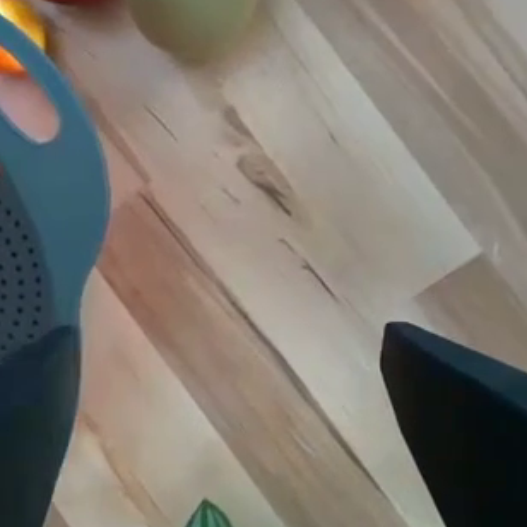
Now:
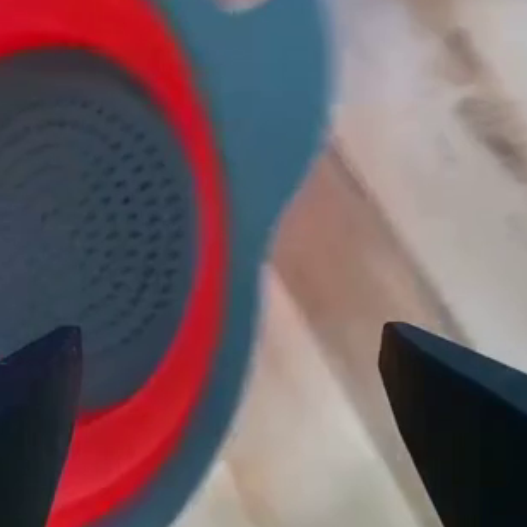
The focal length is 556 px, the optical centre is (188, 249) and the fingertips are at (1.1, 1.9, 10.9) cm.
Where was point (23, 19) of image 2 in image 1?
out of view
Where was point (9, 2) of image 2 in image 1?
out of view
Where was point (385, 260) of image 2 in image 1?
[197, 278]
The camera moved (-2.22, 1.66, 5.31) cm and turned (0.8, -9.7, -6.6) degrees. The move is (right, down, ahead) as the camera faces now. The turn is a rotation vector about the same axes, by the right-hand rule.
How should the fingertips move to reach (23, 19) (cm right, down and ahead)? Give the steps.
In image 1: out of view, so can't triangulate
Depth ≈ 18.9 cm
Right of the camera = (x - centre x) * depth / focal length = (23 - 188) * 18.9 / 556 = -5.6 cm
Down from the camera = (y - centre y) * depth / focal length = (19 - 249) * 18.9 / 556 = -7.8 cm
From the fingertips = (right, down, depth) - fingertips = (-5.6, -7.8, 18.9) - (1.1, 1.9, 10.9) = (-6.7, -9.7, 8.0) cm
Between the fingers? no
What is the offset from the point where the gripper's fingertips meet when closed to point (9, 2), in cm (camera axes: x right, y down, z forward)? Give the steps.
In image 1: out of view, so can't triangulate
Depth ≈ 18.1 cm
Right of the camera = (x - centre x) * depth / focal length = (9 - 188) * 18.1 / 556 = -5.8 cm
Down from the camera = (y - centre y) * depth / focal length = (2 - 249) * 18.1 / 556 = -8.0 cm
From the fingertips = (right, down, depth) - fingertips = (-5.8, -8.0, 18.1) - (1.1, 1.9, 10.9) = (-6.9, -9.9, 7.2) cm
Between the fingers? no
